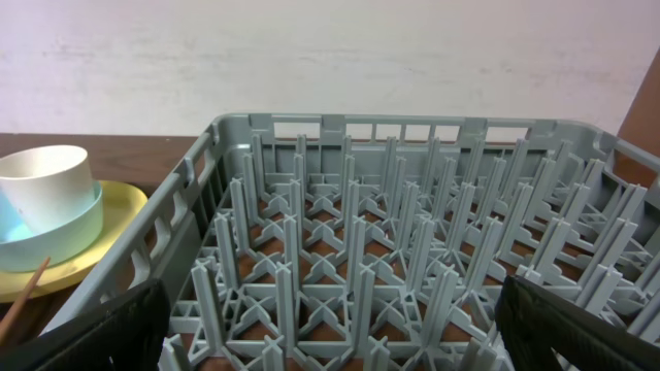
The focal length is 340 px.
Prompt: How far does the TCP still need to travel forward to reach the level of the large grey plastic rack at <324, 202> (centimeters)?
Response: Roughly 29.5 cm

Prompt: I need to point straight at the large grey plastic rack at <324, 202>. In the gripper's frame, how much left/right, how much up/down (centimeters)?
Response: Left by 0.5 cm, down by 12.1 cm

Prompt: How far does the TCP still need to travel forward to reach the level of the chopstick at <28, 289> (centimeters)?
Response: Roughly 13.5 cm

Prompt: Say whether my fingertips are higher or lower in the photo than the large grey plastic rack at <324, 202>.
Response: Lower

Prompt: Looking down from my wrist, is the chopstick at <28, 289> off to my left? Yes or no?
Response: Yes

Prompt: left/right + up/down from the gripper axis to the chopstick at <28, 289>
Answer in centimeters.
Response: Left by 24.2 cm, down by 11.7 cm

